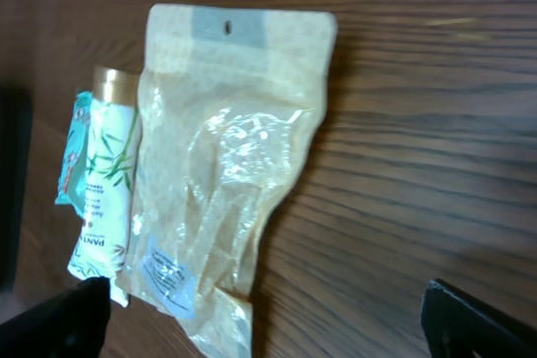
- wrist-cam gripper alignment to the long packet at [231, 95]: 2.1 centimeters to the left and 3.5 centimeters up
- the teal packet at [72, 183] forward offset from the fingertips along the gripper's axis: 19.0 centimeters
- the teal packet at [72, 183] side relative to gripper (left/right): left
